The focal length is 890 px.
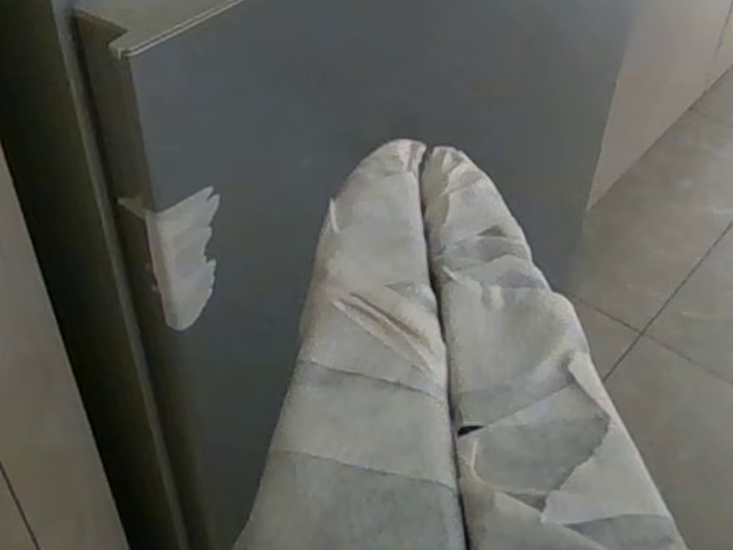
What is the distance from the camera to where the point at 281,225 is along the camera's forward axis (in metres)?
0.594

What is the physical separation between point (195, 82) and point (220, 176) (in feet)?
0.230

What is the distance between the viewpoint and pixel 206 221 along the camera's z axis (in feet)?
1.744

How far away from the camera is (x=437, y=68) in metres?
0.668

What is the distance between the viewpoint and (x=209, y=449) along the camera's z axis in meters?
0.668

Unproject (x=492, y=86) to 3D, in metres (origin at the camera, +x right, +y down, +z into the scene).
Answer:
(0.107, -0.164, 0.763)

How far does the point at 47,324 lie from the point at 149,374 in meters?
0.080

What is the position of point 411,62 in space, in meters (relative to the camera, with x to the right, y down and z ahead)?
(0.032, -0.154, 0.634)

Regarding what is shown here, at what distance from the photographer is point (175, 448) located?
26.42 inches

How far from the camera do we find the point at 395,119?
2.144ft

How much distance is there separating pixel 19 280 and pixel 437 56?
33.6cm

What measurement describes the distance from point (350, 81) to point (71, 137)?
0.623 feet

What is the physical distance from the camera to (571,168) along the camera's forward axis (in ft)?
3.419

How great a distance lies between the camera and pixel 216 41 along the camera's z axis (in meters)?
0.466

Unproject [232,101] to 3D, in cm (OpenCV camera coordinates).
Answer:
(-7.6, -9.9, 49.8)

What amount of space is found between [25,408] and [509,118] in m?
0.488

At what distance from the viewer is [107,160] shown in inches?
19.32
